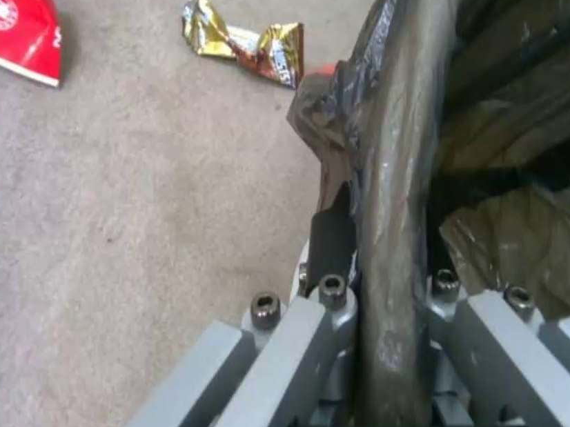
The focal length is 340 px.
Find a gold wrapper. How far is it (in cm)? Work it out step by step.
Position in the image: (271, 54)
Endpoints: (182, 16), (303, 57)
Apparent size = √((303 − 182)² + (57 − 16)²) = 128 px
Actual size ≈ 17.9 cm
Depth = focal length × actual size ÷ apparent size = 340 × 17.9 ÷ 128 = 47.5 cm
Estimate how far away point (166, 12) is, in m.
0.507
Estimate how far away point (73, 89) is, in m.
0.418
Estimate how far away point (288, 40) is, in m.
0.491
